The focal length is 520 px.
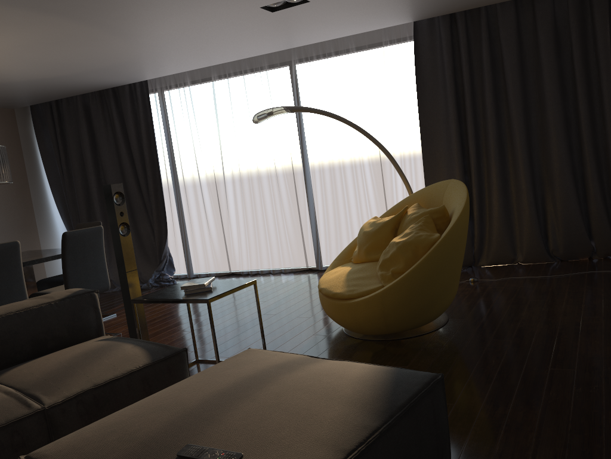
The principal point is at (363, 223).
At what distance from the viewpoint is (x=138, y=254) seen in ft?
22.9

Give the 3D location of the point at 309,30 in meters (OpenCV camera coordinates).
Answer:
(-0.50, -1.81, 4.93)

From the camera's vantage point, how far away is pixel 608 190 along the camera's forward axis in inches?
195

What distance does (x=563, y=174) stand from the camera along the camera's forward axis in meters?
4.95

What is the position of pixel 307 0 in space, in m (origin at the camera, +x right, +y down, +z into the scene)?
(-0.43, -1.73, 4.06)

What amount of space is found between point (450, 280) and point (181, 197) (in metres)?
4.59

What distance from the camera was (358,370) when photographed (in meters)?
2.03

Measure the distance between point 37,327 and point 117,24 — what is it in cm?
245

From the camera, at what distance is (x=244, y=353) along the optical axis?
96.1 inches

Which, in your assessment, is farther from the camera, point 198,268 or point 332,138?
point 198,268

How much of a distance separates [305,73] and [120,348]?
164 inches

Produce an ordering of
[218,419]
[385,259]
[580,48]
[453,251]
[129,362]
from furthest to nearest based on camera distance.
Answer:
[580,48], [385,259], [453,251], [129,362], [218,419]

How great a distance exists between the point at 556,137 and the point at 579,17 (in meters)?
1.06

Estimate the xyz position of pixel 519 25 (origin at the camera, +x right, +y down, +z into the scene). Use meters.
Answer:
(1.47, -1.87, 4.95)

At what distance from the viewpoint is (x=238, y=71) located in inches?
248

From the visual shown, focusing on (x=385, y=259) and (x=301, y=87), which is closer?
(x=385, y=259)

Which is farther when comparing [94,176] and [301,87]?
[94,176]

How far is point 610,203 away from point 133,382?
4361 millimetres

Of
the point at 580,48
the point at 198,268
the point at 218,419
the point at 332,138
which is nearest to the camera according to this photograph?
the point at 218,419

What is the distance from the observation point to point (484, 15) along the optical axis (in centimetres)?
496

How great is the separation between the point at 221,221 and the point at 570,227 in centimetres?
412

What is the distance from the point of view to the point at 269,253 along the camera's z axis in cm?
650

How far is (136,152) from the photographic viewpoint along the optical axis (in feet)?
22.0
